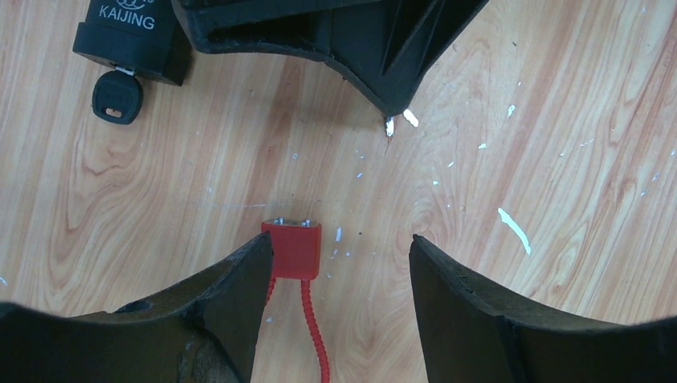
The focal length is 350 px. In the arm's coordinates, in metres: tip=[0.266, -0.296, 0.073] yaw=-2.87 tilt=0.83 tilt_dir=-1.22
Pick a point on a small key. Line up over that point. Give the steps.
Small key: pixel (118, 91)
Going straight down, the gripper lands at: (350, 217)
Error right in the picture: about -0.128 m
Error up in the picture: about 0.071 m
Picture right, in the arm's axes = (cos(yaw), sin(yaw)) = (cos(-2.87), sin(-2.87)) = (-0.963, -0.268)
Picture up, in the arm's axes = (-sin(yaw), cos(yaw)) = (0.268, -0.963)
Move = error right * picture right + error up * picture up = -0.128 * (-0.963, -0.268) + 0.071 * (0.268, -0.963) = (0.142, -0.034) m
New position = tip + move = (0.266, -0.296) + (0.142, -0.034) = (0.408, -0.330) m
Length of the move = sqrt(0.142^2 + (-0.034)^2) = 0.146 m
Lined up before moving (within 0.02 m)? 0.146 >= 0.02, so no
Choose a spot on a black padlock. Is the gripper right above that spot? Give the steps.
Black padlock: pixel (130, 37)
Going straight down, the gripper lands at: (350, 217)
Error right in the picture: about -0.113 m
Error up in the picture: about 0.096 m
Picture right, in the arm's axes = (cos(yaw), sin(yaw)) = (cos(-2.87), sin(-2.87)) = (-0.963, -0.268)
Picture up, in the arm's axes = (-sin(yaw), cos(yaw)) = (0.268, -0.963)
Move = error right * picture right + error up * picture up = -0.113 * (-0.963, -0.268) + 0.096 * (0.268, -0.963) = (0.135, -0.062) m
New position = tip + move = (0.266, -0.296) + (0.135, -0.062) = (0.401, -0.358) m
Length of the move = sqrt(0.135^2 + (-0.062)^2) = 0.149 m
Lined up (within 0.02 m)? 0.149 >= 0.02, so no
